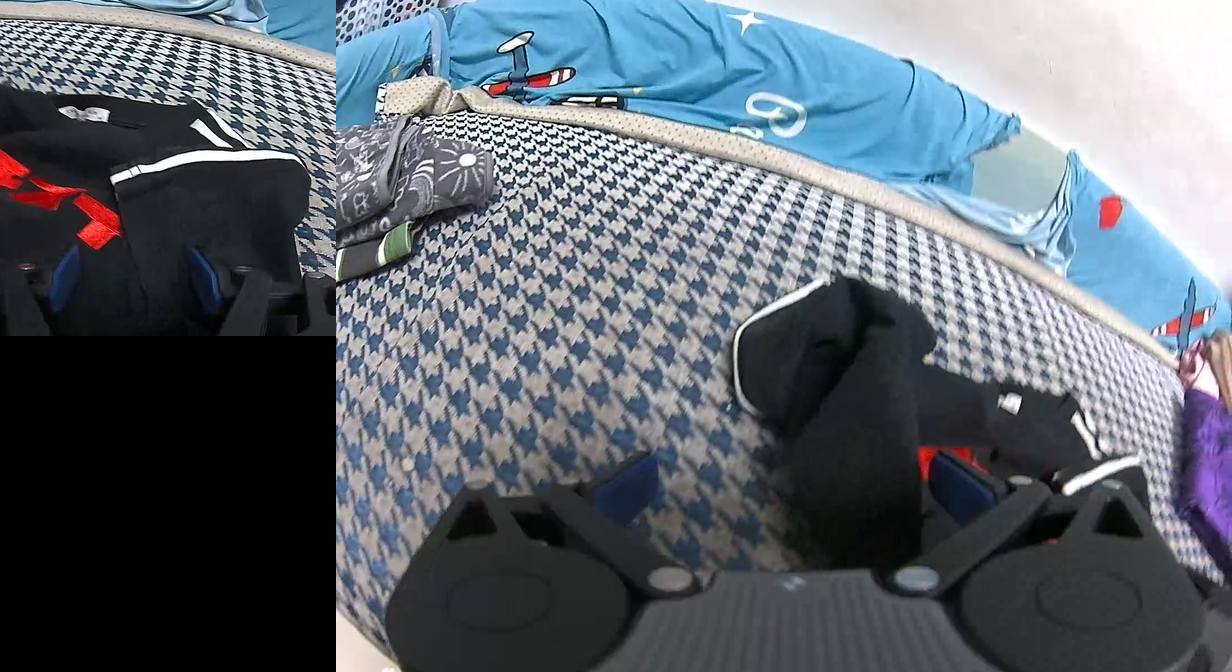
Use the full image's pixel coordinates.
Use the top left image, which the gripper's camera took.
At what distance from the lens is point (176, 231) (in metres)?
0.17

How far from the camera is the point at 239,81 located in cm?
36.1

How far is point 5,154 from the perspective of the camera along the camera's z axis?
0.692 ft

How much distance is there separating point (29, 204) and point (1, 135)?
0.07 metres

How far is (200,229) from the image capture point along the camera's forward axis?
16.6 cm

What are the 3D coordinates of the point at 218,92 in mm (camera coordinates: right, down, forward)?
(53, -77, 335)

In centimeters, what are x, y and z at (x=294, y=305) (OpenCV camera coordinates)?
(3.5, 3.6, 8.0)

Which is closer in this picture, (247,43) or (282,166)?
(282,166)

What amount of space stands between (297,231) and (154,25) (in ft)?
1.15

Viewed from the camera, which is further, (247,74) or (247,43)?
(247,43)

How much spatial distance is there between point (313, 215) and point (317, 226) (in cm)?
1.1

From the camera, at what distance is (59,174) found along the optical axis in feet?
0.69

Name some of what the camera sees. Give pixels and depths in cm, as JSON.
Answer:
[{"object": "black garment", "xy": [50, 185], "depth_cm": 20.4}]

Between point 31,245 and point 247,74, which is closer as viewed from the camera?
point 31,245

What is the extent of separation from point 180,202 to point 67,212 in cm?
6.5

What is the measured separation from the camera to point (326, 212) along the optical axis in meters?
0.23

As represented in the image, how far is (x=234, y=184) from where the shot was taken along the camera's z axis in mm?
181

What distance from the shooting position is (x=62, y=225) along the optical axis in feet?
0.58
